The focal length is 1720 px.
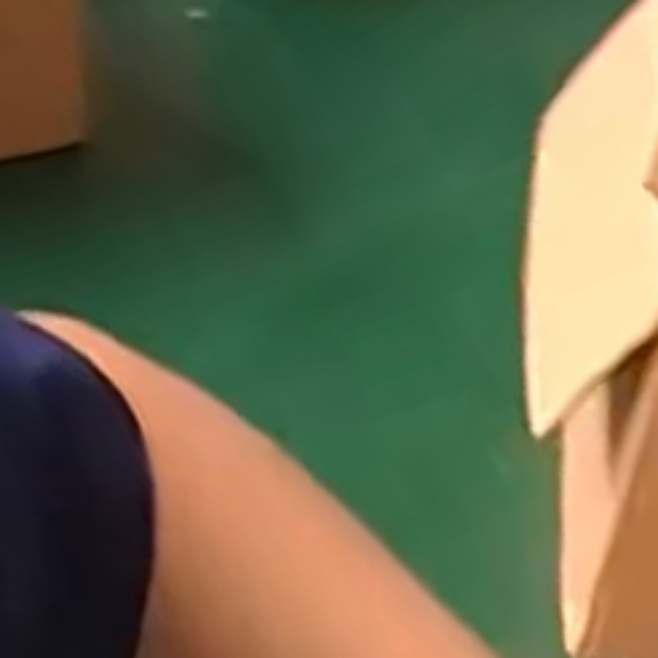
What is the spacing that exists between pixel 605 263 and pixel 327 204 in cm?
53.0

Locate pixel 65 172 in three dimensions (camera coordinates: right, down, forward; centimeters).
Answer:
(-28.6, -17.0, 185.3)

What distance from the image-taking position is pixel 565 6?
6.051 feet

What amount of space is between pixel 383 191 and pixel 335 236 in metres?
0.076

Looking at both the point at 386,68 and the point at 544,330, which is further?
the point at 386,68

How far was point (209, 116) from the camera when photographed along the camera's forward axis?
1829mm

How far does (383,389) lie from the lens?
1.688 metres

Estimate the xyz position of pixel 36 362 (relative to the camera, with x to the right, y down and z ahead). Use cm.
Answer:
(-6.6, 0.7, 38.2)

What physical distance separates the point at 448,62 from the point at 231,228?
300 millimetres

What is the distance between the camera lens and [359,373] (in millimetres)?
1701

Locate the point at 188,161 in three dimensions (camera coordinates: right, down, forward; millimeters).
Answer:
(-150, -179, 1835)

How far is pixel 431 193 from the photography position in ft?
5.955

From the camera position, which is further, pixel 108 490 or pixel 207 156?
pixel 207 156

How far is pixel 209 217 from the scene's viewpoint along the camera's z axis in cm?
179.9

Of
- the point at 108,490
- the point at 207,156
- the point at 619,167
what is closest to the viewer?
the point at 108,490

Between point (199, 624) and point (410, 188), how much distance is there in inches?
57.82

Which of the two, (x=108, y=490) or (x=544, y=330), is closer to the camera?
(x=108, y=490)

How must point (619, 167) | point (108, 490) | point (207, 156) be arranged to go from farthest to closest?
point (207, 156) → point (619, 167) → point (108, 490)

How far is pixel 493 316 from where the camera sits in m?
1.682

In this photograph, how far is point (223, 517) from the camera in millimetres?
378

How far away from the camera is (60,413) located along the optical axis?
376 mm

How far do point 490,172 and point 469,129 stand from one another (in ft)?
0.171

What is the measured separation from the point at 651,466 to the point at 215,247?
0.604m
